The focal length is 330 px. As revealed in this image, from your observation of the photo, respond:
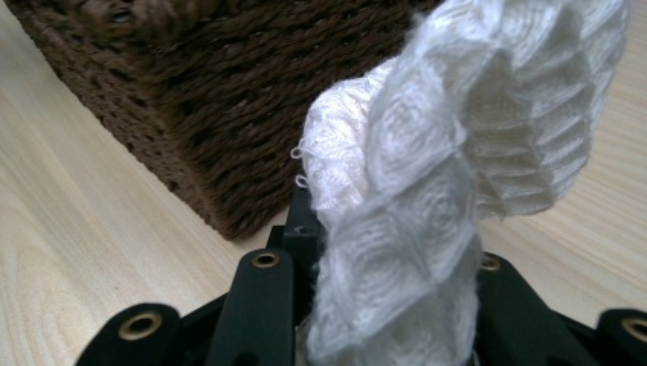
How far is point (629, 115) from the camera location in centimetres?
22.9

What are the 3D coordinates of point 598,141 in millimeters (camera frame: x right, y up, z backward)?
(181, 27, -216)

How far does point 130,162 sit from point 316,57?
0.148 m

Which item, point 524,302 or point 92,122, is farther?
point 92,122

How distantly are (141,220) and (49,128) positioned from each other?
0.405ft

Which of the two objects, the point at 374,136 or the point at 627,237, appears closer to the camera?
the point at 374,136

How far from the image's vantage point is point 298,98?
155 millimetres

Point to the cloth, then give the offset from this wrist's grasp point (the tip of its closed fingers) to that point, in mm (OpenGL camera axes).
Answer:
(458, 153), offset (14, 11, 58)

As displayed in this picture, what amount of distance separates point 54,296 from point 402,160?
194 mm

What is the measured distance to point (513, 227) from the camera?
0.179 metres

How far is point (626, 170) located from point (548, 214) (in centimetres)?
6.7

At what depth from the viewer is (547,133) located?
0.063 metres

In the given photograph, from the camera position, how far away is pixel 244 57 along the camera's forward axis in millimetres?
123

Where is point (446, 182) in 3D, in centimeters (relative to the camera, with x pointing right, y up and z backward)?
(2.0, 0.0, -5.5)

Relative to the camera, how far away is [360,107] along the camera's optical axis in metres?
0.071

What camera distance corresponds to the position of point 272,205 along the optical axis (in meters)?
0.184

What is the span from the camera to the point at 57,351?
0.150 meters

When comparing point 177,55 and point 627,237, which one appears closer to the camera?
point 177,55
